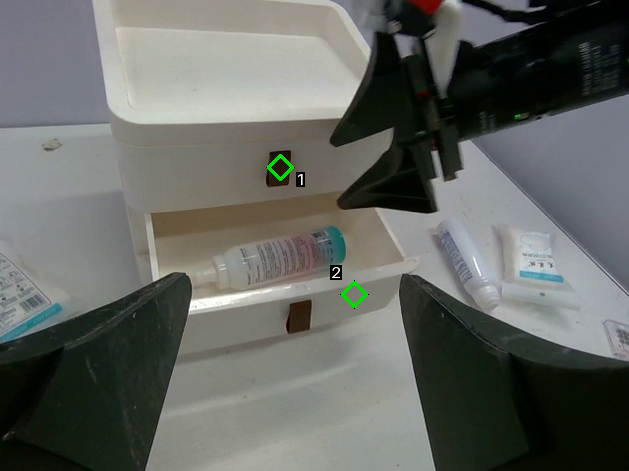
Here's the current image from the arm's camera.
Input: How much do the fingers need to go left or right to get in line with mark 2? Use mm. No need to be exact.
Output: Right: 50 millimeters
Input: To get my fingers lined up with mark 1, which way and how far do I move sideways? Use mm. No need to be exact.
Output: Left: 21 millimeters
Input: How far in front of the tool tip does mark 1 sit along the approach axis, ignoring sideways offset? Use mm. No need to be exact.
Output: About 196 millimeters
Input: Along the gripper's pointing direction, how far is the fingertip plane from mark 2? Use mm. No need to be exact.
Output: About 113 millimeters
